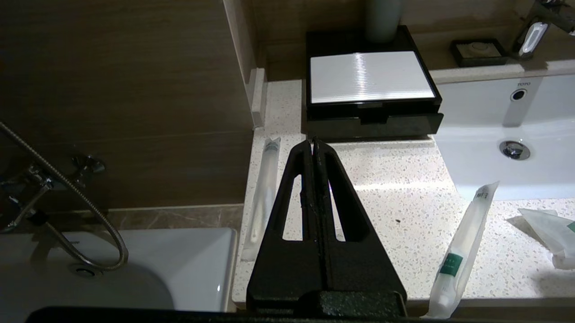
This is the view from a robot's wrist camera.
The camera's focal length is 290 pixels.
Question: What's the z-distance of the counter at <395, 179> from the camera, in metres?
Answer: 0.456 metres

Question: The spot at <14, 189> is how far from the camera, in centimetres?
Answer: 55.0 centimetres

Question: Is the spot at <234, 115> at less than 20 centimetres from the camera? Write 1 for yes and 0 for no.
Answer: 0

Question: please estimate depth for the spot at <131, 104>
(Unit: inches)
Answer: 20.4 inches

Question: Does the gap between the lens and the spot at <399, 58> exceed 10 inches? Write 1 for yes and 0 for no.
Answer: 1

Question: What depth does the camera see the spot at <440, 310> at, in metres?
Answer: 0.318 metres

